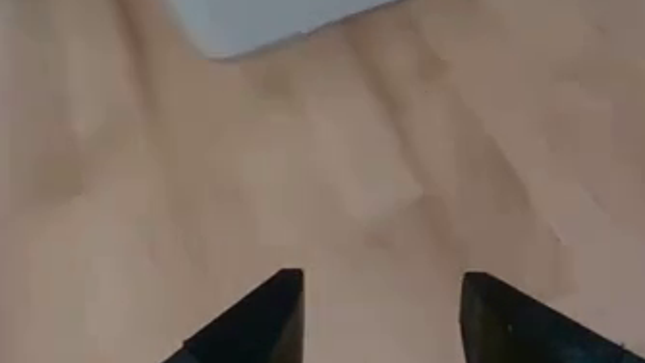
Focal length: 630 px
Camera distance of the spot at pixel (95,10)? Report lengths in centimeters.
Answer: The depth is 46.8 cm.
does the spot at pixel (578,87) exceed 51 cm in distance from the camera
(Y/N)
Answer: N
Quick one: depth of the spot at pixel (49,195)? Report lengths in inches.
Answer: Its depth is about 15.0 in.
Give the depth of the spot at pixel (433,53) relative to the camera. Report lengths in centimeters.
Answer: Close to 39.6 cm.
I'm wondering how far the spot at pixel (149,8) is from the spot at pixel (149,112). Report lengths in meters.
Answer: Estimated: 0.100 m.
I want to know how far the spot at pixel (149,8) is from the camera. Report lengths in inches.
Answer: 18.1 in or so.
